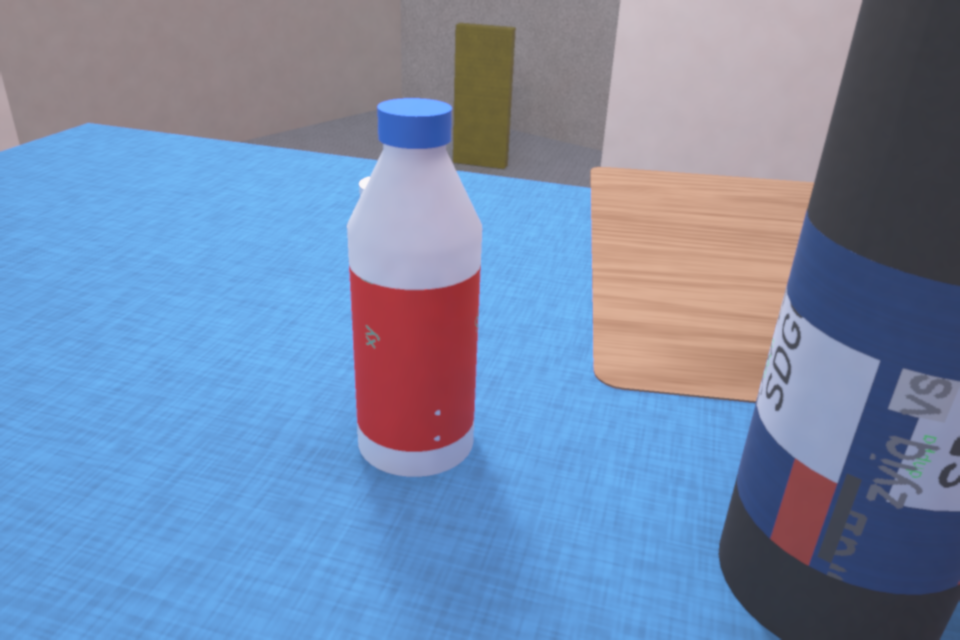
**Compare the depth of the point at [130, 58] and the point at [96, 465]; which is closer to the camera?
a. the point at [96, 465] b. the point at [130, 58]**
a

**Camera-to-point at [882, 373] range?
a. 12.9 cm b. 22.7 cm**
b

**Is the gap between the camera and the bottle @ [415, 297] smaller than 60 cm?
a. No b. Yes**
b

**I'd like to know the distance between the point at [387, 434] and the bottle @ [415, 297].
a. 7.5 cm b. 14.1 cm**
a

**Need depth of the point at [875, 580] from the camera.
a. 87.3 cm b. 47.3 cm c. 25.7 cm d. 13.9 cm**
c

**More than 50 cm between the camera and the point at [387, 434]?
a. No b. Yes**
a

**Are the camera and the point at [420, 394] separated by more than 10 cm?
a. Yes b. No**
a

